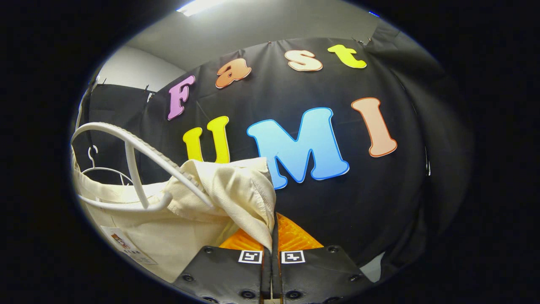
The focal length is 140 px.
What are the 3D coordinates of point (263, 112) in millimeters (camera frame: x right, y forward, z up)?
(-34, 568, 213)

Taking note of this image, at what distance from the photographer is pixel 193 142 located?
654 mm

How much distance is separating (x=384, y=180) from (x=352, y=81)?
0.561 metres

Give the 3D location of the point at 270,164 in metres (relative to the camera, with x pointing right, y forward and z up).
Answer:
(-0.002, 0.533, -0.039)

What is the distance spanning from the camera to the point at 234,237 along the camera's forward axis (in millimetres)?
87

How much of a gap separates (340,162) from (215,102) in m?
0.697

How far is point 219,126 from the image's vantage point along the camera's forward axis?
61.7 centimetres

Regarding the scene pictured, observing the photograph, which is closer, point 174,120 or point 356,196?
point 356,196

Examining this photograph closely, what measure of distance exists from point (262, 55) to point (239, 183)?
88.4 cm

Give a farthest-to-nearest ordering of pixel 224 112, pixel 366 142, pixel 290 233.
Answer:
pixel 224 112, pixel 366 142, pixel 290 233

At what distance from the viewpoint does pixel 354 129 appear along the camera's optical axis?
0.468m

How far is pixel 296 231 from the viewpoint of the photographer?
0.317ft

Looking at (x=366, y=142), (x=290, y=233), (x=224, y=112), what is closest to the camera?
(x=290, y=233)

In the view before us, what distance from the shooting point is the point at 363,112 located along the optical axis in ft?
1.496

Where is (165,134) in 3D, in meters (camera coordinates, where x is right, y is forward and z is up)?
(-0.720, 0.702, 0.162)

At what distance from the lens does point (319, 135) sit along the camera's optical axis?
1.630 ft

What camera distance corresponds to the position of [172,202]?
10.9 cm

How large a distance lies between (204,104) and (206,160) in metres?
0.362

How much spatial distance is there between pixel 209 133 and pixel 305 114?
1.562ft

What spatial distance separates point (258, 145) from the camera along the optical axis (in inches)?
21.80

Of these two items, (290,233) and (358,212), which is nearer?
(290,233)

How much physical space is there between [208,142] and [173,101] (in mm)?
550

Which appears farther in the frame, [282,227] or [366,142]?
[366,142]
